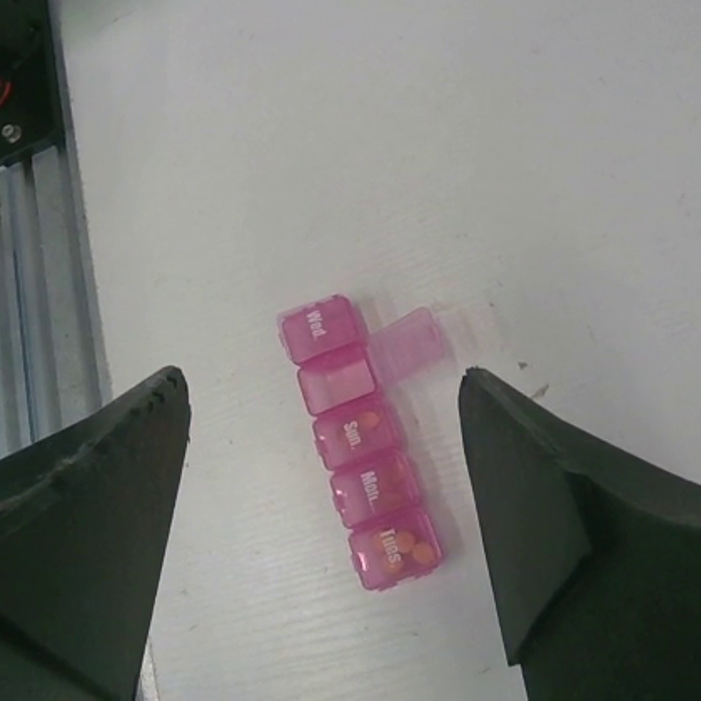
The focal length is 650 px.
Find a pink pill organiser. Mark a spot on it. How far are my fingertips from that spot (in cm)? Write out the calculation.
Where the fingertips would meet: pixel (325, 382), depth ~ 14.9 cm
Pink pill organiser: pixel (349, 366), depth ~ 33.1 cm
Forward = object depth - fingertip depth = 33.1 - 14.9 = 18.2 cm
Right of the fingertips ~ 1.1 cm
Down from the fingertips ~ 1.3 cm
Total distance = sqrt(forward**2 + right**2 + down**2) = sqrt(18.2**2 + 1.1**2 + 1.3**2) = 18.3 cm
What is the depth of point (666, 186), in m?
0.33
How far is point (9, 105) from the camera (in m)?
0.49
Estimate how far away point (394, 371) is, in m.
0.33
